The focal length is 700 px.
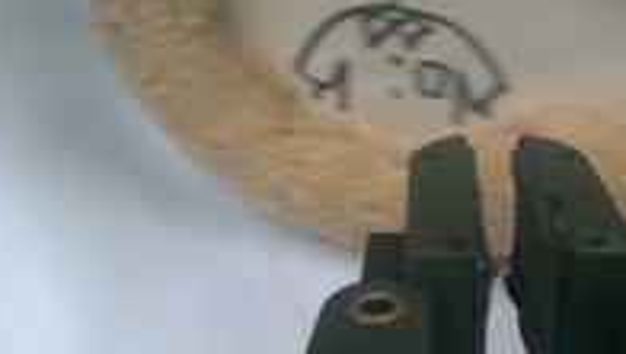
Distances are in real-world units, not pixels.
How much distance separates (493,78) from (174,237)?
101 mm

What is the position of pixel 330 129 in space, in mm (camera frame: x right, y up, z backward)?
(4, 11, -154)

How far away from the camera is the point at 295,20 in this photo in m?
0.14

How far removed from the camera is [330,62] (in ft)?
0.48

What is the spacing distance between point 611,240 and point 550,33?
0.06 metres

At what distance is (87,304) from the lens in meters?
0.18

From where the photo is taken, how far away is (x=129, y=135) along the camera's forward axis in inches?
8.31

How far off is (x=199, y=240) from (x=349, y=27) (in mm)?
77

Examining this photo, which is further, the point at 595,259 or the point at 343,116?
the point at 343,116

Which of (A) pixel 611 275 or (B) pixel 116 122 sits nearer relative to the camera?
(A) pixel 611 275

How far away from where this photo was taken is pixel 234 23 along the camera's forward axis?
0.488ft

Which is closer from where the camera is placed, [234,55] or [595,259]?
[595,259]

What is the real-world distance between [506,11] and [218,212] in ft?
0.33

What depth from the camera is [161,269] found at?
186mm

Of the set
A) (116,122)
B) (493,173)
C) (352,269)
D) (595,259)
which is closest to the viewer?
(595,259)

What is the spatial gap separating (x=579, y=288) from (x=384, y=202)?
0.269ft

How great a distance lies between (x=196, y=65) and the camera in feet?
0.50

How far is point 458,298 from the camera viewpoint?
74 mm

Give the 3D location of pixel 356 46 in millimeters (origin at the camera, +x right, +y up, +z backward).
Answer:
(9, 27, -142)

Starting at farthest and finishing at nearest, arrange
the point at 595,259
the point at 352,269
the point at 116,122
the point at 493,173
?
the point at 116,122 > the point at 352,269 > the point at 493,173 > the point at 595,259

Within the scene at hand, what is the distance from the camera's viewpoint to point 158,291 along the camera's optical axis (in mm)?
183

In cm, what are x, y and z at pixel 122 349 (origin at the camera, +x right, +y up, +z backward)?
(-4.4, -4.1, -17.6)

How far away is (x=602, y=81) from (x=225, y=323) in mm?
106
